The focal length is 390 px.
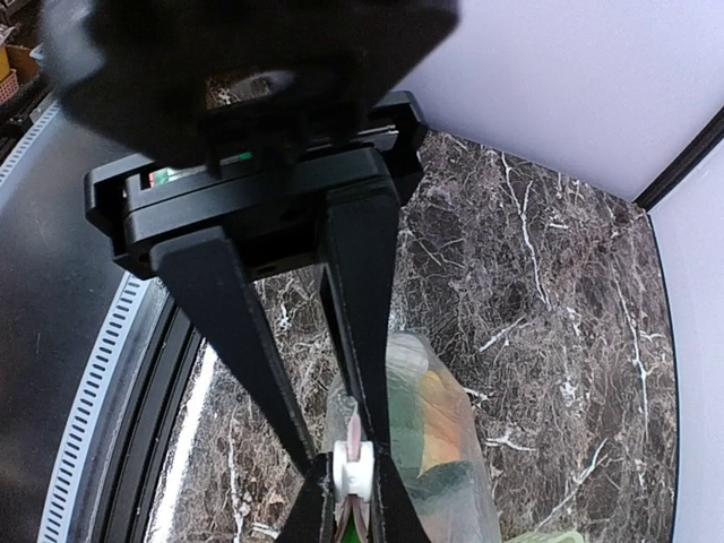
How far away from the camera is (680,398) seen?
0.468 metres

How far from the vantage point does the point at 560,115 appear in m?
0.568

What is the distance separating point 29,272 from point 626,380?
2.813ft

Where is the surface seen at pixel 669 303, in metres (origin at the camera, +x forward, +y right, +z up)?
(0.554, 0.593, -0.058)

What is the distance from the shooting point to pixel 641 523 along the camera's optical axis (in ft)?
1.170

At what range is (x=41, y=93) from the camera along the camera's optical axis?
55.9 centimetres

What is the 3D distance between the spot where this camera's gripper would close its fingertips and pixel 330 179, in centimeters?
7.5

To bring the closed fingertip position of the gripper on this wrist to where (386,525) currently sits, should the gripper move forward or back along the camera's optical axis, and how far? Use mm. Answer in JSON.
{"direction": "back", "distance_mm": 32}

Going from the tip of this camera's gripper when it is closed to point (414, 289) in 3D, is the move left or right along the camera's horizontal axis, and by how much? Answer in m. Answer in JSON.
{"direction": "right", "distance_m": 0.078}

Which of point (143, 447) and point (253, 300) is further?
point (143, 447)

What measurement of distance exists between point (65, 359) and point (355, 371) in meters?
0.438

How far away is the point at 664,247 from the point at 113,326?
36.50 inches

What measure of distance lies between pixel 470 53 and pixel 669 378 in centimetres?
61.0

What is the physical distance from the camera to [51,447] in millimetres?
317

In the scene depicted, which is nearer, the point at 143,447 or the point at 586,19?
the point at 143,447

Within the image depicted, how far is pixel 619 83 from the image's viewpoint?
1.571 ft

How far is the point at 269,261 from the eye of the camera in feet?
0.433

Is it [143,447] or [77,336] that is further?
[77,336]

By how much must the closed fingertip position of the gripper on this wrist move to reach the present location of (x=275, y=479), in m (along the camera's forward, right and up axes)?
(0.261, -0.078, -0.160)

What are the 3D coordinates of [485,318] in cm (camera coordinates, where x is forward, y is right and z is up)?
(47.0, 17.0, -5.8)

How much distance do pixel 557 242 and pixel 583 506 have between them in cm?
38.6

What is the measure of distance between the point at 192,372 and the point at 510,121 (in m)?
0.627

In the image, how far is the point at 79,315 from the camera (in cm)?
39.3

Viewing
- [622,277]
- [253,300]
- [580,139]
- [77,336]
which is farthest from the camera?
[580,139]

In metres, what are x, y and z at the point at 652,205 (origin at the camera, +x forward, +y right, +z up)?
(0.643, 0.638, 0.142)

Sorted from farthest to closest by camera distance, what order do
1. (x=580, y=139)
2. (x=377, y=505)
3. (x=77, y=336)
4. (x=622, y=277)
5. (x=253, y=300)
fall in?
(x=580, y=139), (x=622, y=277), (x=77, y=336), (x=253, y=300), (x=377, y=505)

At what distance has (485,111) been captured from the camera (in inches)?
23.76
